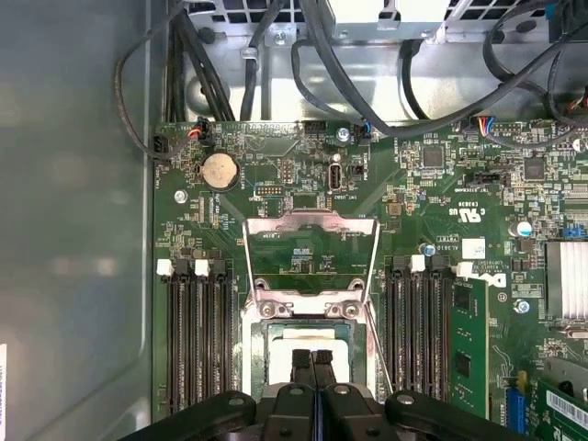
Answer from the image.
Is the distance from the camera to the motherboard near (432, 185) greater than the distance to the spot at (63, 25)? Yes.
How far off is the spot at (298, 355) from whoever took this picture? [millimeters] 155 mm.
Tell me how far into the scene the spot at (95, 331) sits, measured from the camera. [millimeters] 157 mm.
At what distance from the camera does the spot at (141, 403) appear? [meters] 0.201 m.
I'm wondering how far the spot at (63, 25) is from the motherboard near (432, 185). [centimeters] 18.9 cm.
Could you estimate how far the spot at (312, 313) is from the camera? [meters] 0.203 m.
